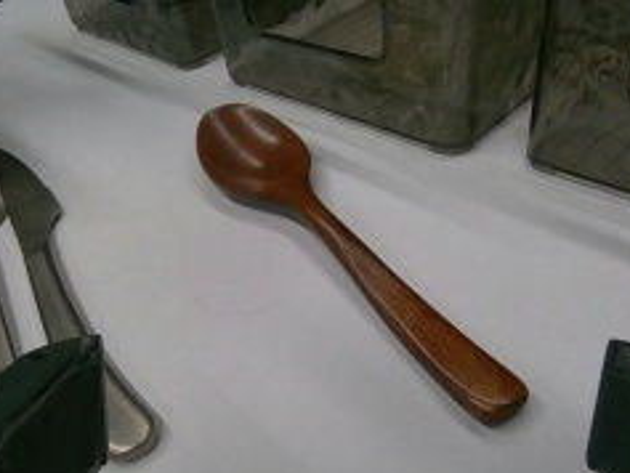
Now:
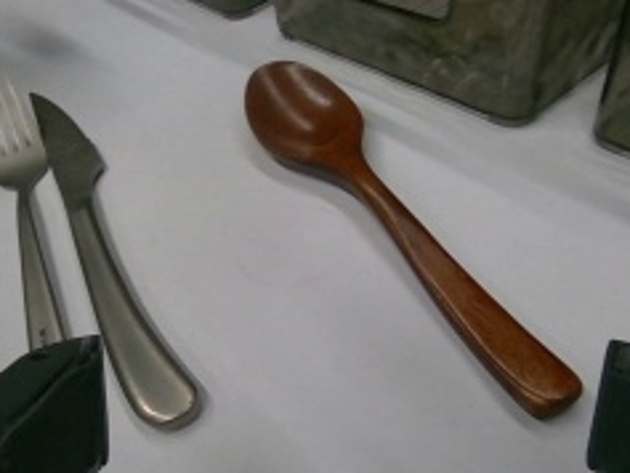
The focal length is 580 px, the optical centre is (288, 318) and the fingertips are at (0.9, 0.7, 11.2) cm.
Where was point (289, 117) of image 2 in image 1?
[240, 156]
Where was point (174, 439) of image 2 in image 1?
[131, 470]
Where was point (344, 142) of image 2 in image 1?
[293, 176]
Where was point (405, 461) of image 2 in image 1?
out of view
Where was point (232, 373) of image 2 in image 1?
[189, 401]
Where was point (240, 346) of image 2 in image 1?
[196, 375]
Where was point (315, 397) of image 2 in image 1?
[271, 419]
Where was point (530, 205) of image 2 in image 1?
[472, 225]
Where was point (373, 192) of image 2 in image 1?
[322, 221]
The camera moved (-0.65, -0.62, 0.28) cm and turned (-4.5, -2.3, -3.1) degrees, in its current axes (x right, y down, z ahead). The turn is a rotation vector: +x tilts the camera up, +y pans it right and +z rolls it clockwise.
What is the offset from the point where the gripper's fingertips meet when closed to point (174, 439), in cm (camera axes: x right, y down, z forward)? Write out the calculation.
In image 1: (131, 470)
Lens distortion: small
Corrected for the turn = (131, 470) rotated by (4.5, 2.3, 3.1) degrees = (152, 413)
Disparity in y = 413 - 439 = -26 px
Pixels from centre = 413 - 318 = 95 px
Depth = (focal length * move down - pixels from centre * move ahead) / disparity = (580 * (-0.62) - 95 * 0.28) / (-26) = (-359.6 - 26.6) / (-26) = -386.2 / (-26) = 14.9 cm
Right of the camera = (x - centre x) * depth / focal length = (174 - 288) * 14.9 / 580 = -2.9 cm
Down from the camera = (y - centre y) * depth / focal length = (439 - 318) * 14.9 / 580 = 3.1 cm
Offset = (right, down, depth) - fingertips = (-2.9, 3.1, 14.9) - (0.9, 0.7, 11.2) = (-3.8, 2.4, 3.7) cm
Between the fingers? no
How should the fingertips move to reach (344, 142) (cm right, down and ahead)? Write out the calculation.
In image 1: (293, 176)
Lens distortion: small
Corrected for the turn = (293, 176) rotated by (4.5, 2.3, 3.1) degrees = (326, 128)
Disparity in x = 326 - 344 = -18 px
Pixels from centre = 326 - 288 = 38 px
Depth = (focal length * move right - pixels from centre * move ahead) / disparity = (580 * (-0.65) - 38 * 0.28) / (-18) = (-377 - 10.64) / (-18) = -387.64 / (-18) = 21.5 cm
Right of the camera = (x - centre x) * depth / focal length = (344 - 288) * 21.5 / 580 = 2.1 cm
Down from the camera = (y - centre y) * depth / focal length = (142 - 318) * 21.5 / 580 = -6.5 cm
Offset = (right, down, depth) - fingertips = (2.1, -6.5, 21.5) - (0.9, 0.7, 11.2) = (1.2, -7.2, 10.3) cm
Between the fingers? no
